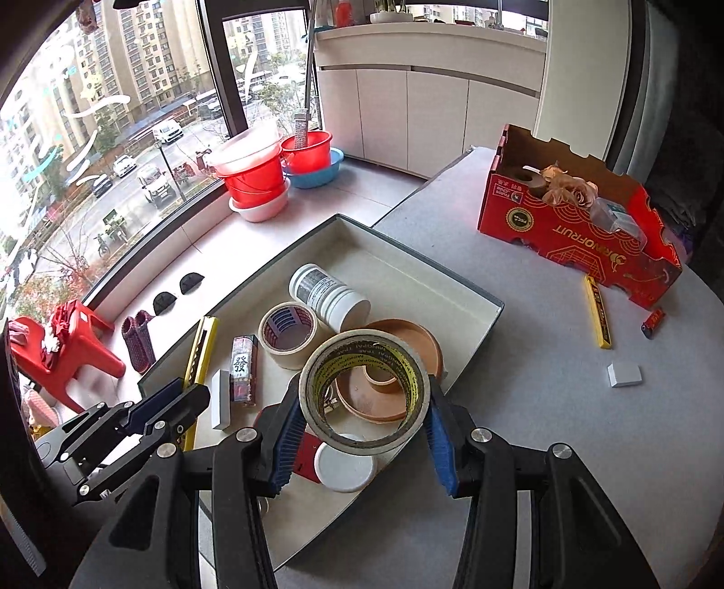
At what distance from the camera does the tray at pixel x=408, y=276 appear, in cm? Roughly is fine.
approximately 29 cm
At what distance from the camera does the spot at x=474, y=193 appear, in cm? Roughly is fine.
approximately 38 cm
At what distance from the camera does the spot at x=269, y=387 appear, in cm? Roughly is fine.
approximately 22 cm
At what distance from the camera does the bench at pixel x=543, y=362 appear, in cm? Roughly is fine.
approximately 22 cm
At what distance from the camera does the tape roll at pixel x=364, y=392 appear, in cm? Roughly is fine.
approximately 20 cm
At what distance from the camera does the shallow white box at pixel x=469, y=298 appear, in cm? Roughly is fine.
approximately 24 cm
